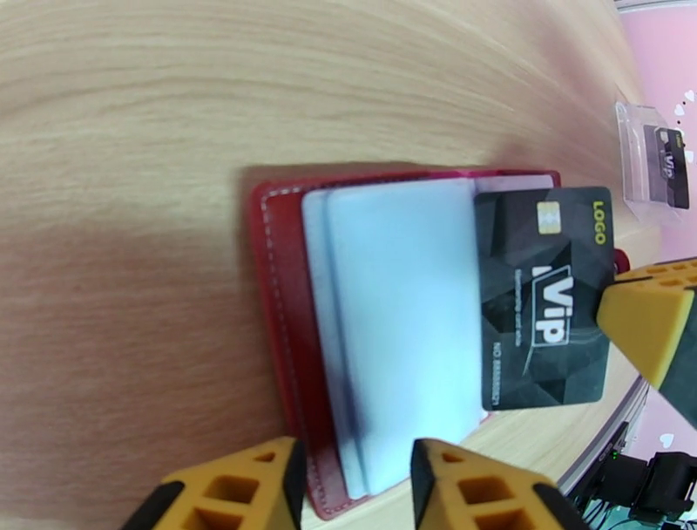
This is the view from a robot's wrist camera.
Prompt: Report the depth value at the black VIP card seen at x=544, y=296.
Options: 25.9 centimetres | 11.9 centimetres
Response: 11.9 centimetres

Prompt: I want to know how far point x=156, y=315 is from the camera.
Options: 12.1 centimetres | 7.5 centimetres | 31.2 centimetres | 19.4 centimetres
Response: 7.5 centimetres

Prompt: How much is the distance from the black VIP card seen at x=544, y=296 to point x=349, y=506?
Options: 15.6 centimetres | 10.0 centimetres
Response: 10.0 centimetres

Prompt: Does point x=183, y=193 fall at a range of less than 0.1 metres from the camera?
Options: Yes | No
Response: Yes

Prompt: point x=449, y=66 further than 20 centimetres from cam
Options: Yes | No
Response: No

